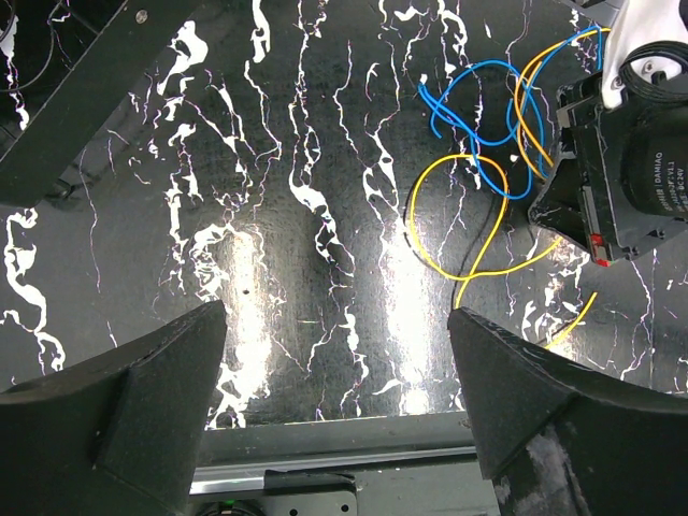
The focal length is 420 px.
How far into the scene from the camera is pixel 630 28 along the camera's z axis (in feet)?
0.575

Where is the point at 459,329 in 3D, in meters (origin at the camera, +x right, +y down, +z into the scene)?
(0.039, 0.023, 0.142)

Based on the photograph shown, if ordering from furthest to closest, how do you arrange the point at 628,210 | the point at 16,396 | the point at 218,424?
1. the point at 218,424
2. the point at 628,210
3. the point at 16,396

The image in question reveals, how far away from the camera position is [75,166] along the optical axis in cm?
30.3

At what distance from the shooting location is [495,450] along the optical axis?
0.110 m

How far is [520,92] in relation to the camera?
0.312 meters

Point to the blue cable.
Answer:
(473, 69)

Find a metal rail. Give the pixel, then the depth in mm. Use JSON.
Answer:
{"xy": [323, 450], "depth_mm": 339}

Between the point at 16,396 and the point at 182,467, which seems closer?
the point at 16,396

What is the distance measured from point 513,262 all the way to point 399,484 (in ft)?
0.648

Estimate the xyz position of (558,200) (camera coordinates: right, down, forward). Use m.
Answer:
(0.141, -0.041, 0.276)

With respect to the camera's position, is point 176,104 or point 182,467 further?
point 176,104

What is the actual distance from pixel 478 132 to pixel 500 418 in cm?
25.6

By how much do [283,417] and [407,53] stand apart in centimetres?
29.1

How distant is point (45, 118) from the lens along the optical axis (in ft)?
0.768

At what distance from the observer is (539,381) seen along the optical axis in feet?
0.284

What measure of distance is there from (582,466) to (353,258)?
251 millimetres

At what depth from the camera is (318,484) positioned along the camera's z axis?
13.05 inches

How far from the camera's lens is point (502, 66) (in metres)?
0.310
